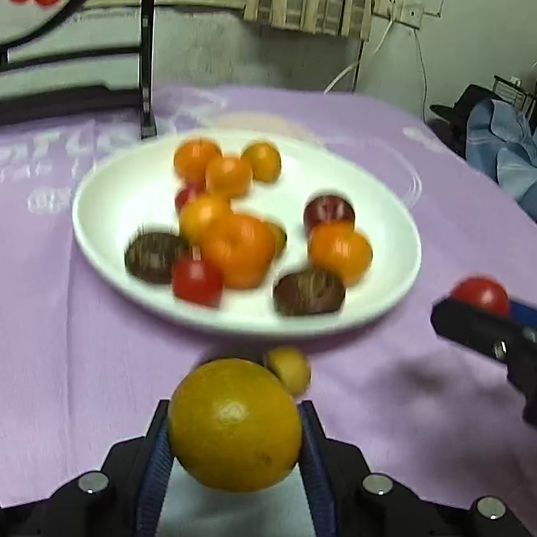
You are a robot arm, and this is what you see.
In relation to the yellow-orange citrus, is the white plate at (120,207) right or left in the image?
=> left
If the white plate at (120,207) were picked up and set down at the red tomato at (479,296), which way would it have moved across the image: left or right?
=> right
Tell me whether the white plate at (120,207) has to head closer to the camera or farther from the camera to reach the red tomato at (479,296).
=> closer
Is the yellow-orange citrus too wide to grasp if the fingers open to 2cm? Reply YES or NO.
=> YES.
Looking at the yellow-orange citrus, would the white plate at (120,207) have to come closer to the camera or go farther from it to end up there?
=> closer
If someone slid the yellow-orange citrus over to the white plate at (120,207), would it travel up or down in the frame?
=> up
